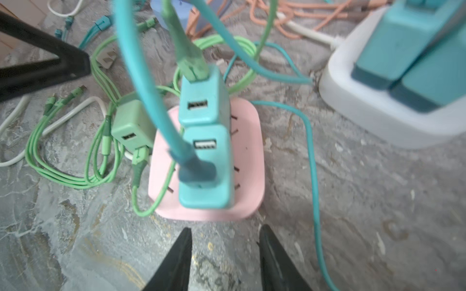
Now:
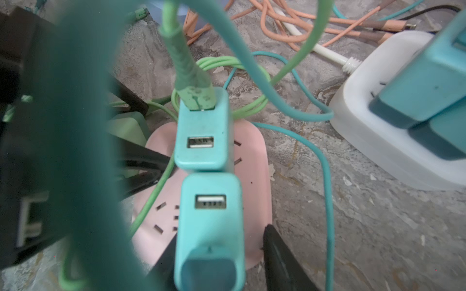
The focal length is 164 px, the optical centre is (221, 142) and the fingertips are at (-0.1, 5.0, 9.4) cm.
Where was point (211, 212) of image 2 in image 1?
[205, 151]
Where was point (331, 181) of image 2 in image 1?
[323, 148]
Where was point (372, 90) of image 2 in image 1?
[354, 61]
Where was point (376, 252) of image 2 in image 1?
[367, 207]
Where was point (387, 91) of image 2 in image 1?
[361, 57]
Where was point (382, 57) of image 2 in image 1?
[363, 31]
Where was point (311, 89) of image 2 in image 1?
[303, 70]
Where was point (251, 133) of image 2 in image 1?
[246, 107]
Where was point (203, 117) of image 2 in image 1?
[200, 86]
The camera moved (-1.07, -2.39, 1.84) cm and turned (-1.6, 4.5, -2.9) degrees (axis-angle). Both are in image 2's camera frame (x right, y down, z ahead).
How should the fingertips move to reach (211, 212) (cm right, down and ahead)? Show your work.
Same point in image 1: (205, 151)
Lens distortion: small
Corrected for the turn = (205, 151) rotated by (1.6, -4.5, 2.9) degrees = (192, 145)
Disparity in y = 145 - 212 = -67 px
Pixels from centre = 145 - 142 = 3 px
Depth = (focal length * move down - pixels from centre * move ahead) / disparity = (164 * (-2.39) - 3 * 1.84) / (-67) = (-391.96 - 5.52) / (-67) = -397.48 / (-67) = 5.9 cm
Right of the camera = (x - centre x) * depth / focal length = (211 - 221) * 5.9 / 164 = -0.4 cm
Down from the camera = (y - centre y) * depth / focal length = (212 - 142) * 5.9 / 164 = 2.5 cm
Offset = (right, down, depth) - fingertips = (-0.4, 2.5, 5.9) - (-0.1, 5.0, 9.4) = (-0.3, -2.5, -3.5) cm
Would the fingertips close on that exact spot? no
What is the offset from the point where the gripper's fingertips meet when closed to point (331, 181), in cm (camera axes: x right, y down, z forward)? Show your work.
Same point in image 1: (323, 148)
Lens distortion: small
Corrected for the turn = (323, 148) rotated by (1.6, -4.5, 2.9) degrees = (306, 148)
Disparity in y = 148 - 181 = -33 px
Pixels from centre = 148 - 142 = 6 px
Depth = (focal length * move down - pixels from centre * move ahead) / disparity = (164 * (-2.39) - 6 * 1.84) / (-33) = (-391.96 - 11.04) / (-33) = -403 / (-33) = 12.2 cm
Right of the camera = (x - centre x) * depth / focal length = (331 - 221) * 12.2 / 164 = 8.2 cm
Down from the camera = (y - centre y) * depth / focal length = (181 - 142) * 12.2 / 164 = 2.9 cm
Offset = (right, down, depth) - fingertips = (8.2, 2.9, 12.2) - (-0.1, 5.0, 9.4) = (8.3, -2.1, 2.8) cm
Would the fingertips close on that exact spot? no
